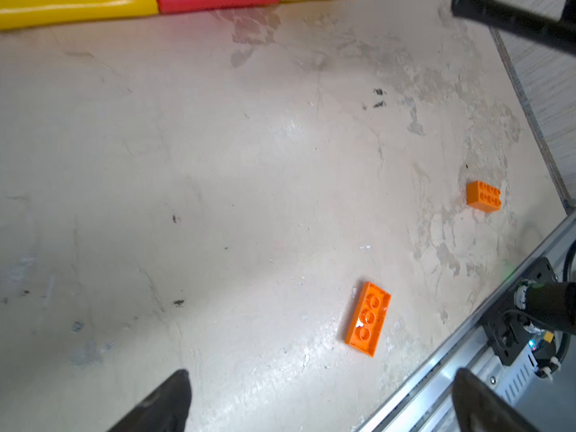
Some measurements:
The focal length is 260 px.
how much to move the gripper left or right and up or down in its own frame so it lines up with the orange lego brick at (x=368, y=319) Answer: Right by 4.8 centimeters / down by 11.8 centimeters.
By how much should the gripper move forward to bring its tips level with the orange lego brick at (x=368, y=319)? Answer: 14.7 centimeters.
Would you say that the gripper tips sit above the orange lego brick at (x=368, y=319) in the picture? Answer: No.
